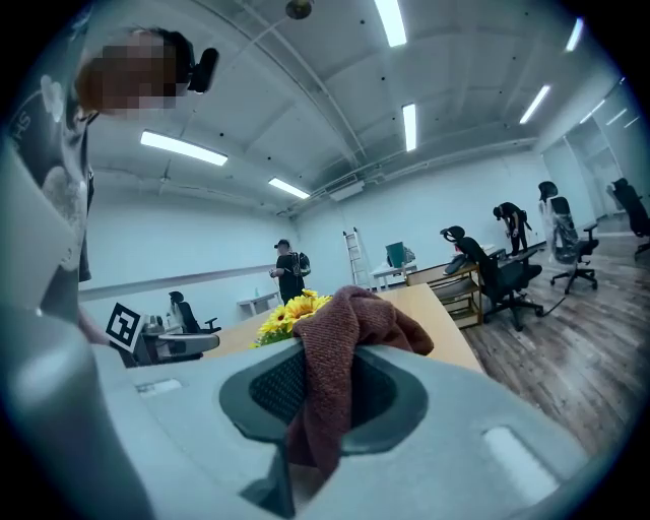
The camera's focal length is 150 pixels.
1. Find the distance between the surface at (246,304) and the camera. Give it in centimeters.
318.5 cm
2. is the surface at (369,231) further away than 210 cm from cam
yes
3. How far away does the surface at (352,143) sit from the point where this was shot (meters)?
2.999 m
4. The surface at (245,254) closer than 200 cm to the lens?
no
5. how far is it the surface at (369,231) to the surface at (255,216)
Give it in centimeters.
322.5 cm
